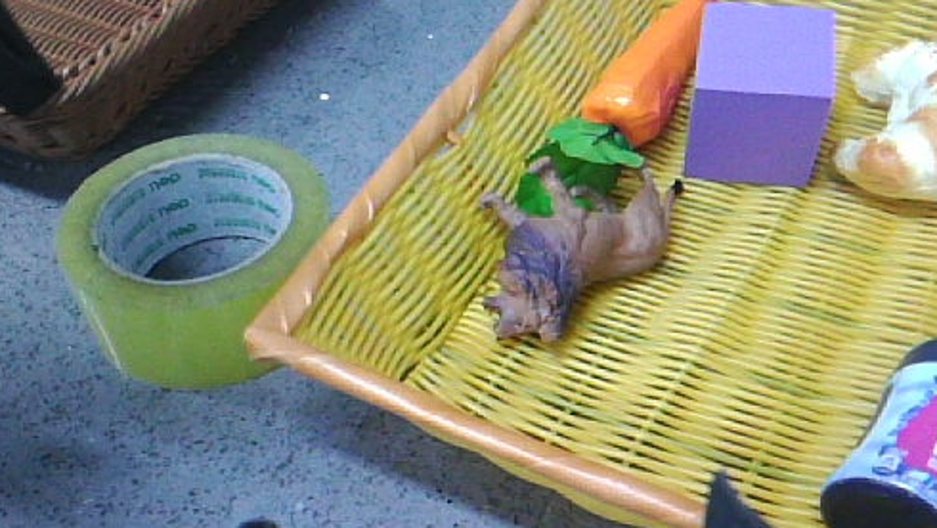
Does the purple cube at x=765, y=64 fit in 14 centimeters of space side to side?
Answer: yes
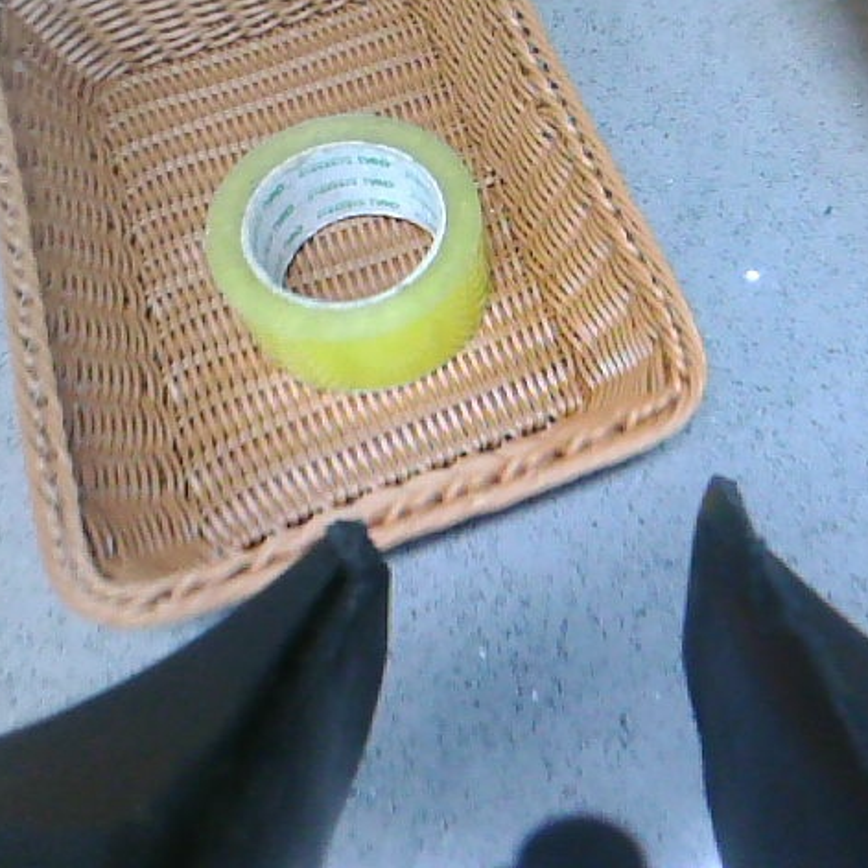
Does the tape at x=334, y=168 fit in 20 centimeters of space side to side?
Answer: yes
